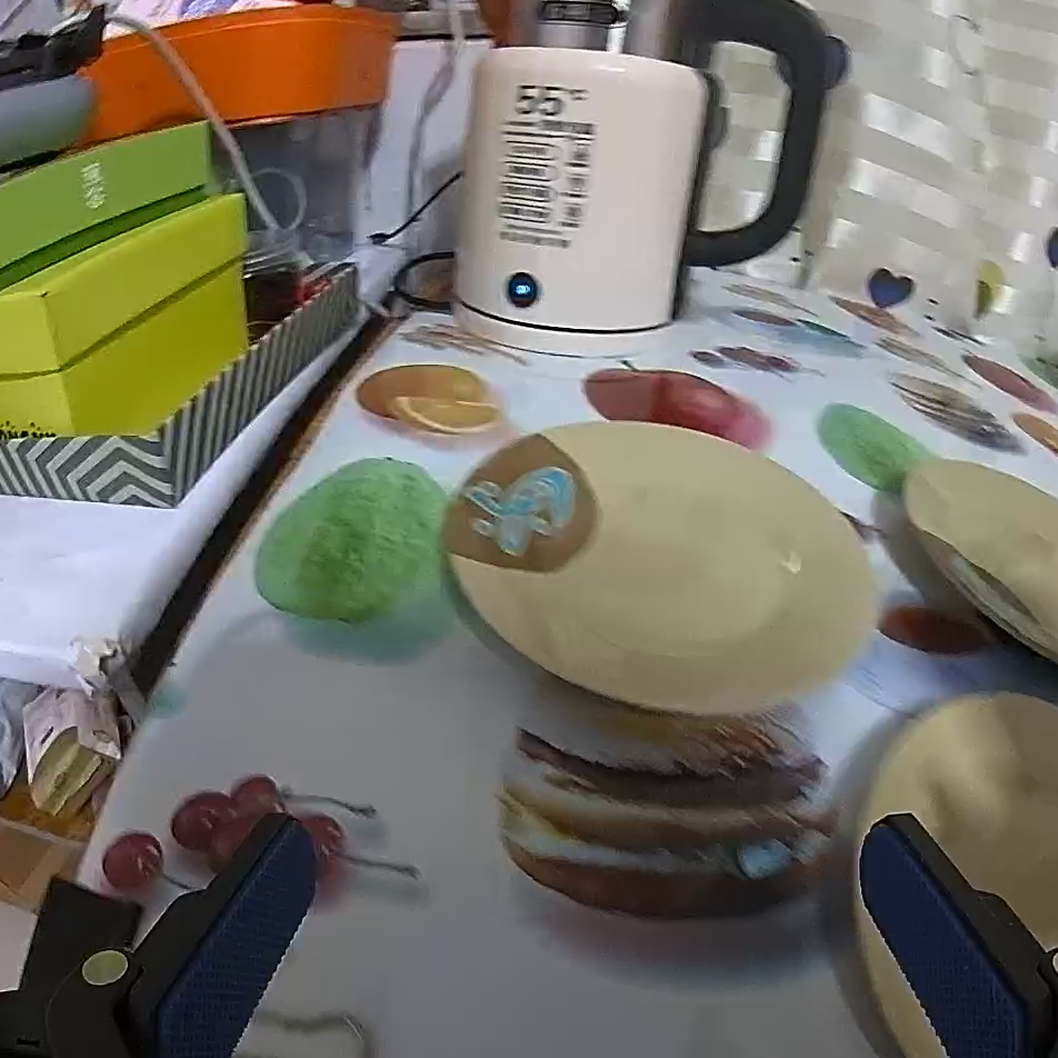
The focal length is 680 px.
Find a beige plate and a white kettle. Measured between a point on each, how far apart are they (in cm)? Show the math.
Beige plate: pixel (664, 569), depth ≈ 23.7 cm
White kettle: pixel (589, 112), depth ≈ 27.1 cm
Difference in the image plane ≈ 24.0 cm
Depth difference = 27.1 - 23.7 = 3.4 cm
Total distance = √(difference in the image plane² + depth difference²) = √(24.0² + 3.4²) = 24.2 cm
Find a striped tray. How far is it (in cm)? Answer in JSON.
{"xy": [151, 468], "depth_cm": 23.2}
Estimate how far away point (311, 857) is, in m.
0.106
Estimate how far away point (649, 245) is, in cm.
33.7
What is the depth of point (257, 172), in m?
0.337
